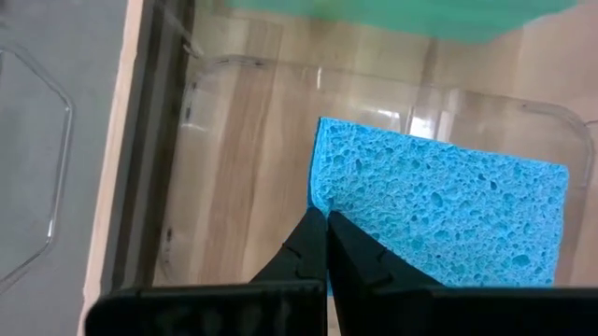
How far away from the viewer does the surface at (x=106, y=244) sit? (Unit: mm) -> roughly 182 millimetres
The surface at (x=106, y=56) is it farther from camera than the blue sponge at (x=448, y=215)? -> yes
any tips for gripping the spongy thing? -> pinch it gently by an edge
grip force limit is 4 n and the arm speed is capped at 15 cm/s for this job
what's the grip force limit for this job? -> the grip force limit is 4 n.
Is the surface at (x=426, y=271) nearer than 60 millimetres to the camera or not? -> no
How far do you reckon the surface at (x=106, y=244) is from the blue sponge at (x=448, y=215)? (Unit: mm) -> roughly 190 millimetres
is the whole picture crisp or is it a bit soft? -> a bit soft and blurry
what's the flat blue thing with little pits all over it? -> it looks like a blue sponge or sponge cloth.
